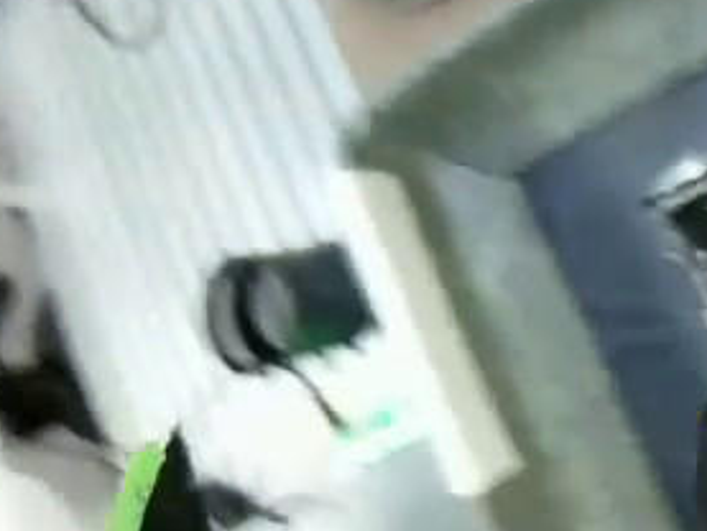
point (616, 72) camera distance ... 344 mm
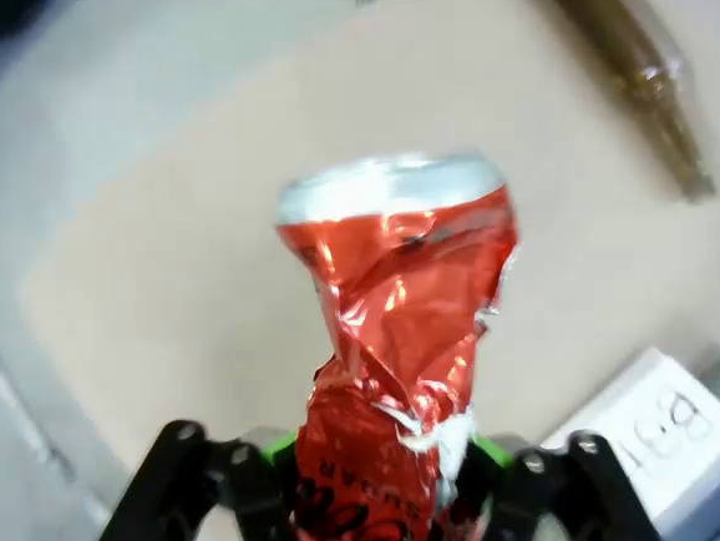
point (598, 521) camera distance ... 83 mm
